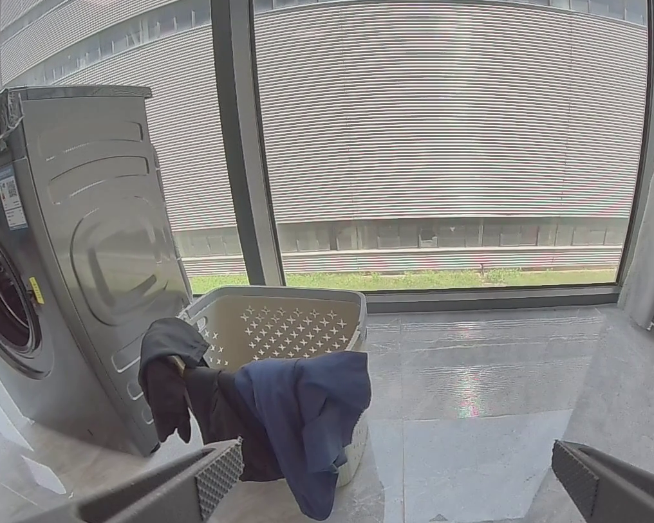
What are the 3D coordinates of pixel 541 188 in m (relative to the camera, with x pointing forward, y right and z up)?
(1.041, 0.767, 0.276)

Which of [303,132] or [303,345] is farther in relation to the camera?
[303,132]

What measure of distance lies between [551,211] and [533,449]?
0.869 m

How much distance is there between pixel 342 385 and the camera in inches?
18.09

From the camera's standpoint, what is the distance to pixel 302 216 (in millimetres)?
1246

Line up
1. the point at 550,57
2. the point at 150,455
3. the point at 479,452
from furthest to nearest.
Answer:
the point at 550,57 > the point at 150,455 > the point at 479,452

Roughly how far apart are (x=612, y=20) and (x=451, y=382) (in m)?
1.357

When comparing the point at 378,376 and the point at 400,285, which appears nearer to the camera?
the point at 378,376

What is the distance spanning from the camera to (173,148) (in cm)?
121.2

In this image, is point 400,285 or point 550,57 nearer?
point 550,57

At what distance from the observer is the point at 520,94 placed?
3.061 ft

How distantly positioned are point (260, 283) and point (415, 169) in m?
0.673

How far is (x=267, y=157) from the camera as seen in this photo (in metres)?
1.181

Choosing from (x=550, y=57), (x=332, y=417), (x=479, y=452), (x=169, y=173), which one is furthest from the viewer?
(x=169, y=173)

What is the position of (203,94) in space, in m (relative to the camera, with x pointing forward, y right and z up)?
(1.110, -0.453, 0.588)

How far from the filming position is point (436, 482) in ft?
1.907

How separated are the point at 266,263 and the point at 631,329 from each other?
4.462 ft

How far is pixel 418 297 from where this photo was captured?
122.4 centimetres

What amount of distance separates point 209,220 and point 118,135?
623 mm

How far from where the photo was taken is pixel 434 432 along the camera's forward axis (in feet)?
2.303

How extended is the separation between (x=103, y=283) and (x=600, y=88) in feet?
5.150

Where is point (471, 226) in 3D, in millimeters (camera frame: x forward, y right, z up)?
(1147, 525, 135)

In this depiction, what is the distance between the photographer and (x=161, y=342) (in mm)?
556
